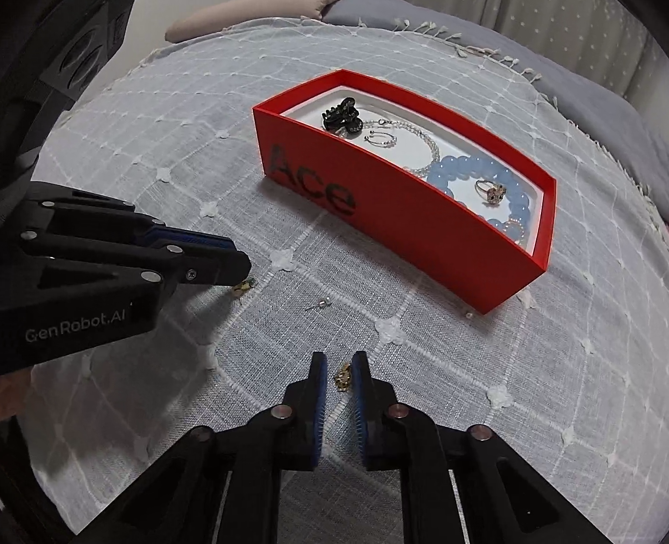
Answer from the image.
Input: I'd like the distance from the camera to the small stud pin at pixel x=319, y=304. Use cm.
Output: approx. 14.1 centimeters
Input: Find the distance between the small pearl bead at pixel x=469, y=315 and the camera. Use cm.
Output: approx. 13.7 centimeters
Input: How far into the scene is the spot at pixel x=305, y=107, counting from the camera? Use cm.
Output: approx. 16.1 centimeters
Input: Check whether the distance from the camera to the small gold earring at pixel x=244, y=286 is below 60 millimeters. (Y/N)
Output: N
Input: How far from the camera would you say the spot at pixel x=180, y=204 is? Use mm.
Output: approx. 173 millimeters
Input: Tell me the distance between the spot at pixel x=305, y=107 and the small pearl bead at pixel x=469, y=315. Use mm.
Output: approx. 170 millimeters
